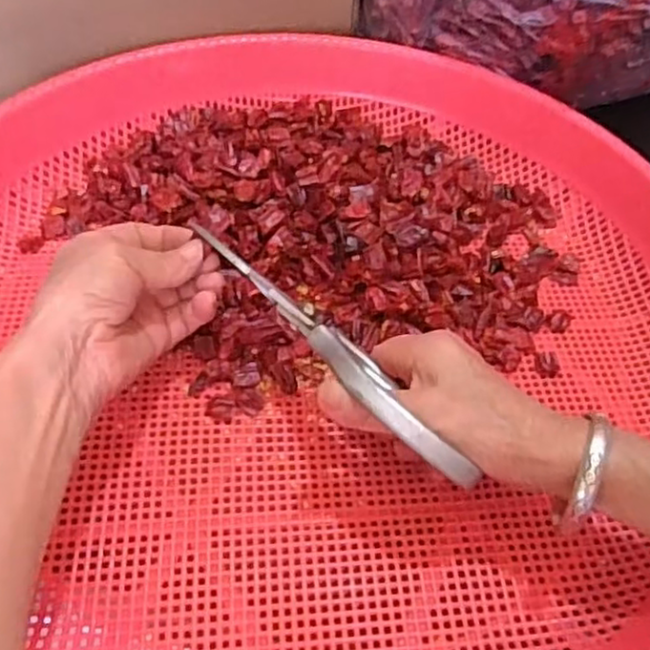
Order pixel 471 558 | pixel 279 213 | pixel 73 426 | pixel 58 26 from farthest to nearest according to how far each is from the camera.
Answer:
pixel 58 26 > pixel 279 213 > pixel 471 558 > pixel 73 426

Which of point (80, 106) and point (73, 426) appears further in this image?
point (80, 106)

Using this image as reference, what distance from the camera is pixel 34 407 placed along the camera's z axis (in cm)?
30.7

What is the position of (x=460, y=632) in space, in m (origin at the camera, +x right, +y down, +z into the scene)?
(0.067, 0.152, 0.342)

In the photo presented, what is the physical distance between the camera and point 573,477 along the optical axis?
0.31 metres

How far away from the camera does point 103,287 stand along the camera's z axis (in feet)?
1.10

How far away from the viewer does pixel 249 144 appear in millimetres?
512

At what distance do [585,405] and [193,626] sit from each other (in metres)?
0.26

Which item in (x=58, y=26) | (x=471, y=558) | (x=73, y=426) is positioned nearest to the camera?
(x=73, y=426)

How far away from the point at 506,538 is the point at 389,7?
435mm

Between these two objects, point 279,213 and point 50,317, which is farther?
point 279,213

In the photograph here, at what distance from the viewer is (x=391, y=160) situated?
0.54 metres

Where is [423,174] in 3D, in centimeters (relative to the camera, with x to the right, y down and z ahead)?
(7.5, -11.4, 52.2)

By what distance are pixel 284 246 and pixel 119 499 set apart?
0.625 ft

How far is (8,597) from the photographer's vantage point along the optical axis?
0.26m

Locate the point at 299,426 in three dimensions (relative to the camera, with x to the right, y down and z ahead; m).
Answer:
(-0.015, 0.060, 0.410)

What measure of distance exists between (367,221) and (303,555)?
227mm

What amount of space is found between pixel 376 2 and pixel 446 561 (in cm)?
46.2

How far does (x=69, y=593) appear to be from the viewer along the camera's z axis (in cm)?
34.8

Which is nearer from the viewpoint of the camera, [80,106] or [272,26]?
[80,106]

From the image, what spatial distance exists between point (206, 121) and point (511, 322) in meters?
0.29

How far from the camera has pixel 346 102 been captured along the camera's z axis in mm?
585

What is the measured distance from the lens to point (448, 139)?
0.57 meters
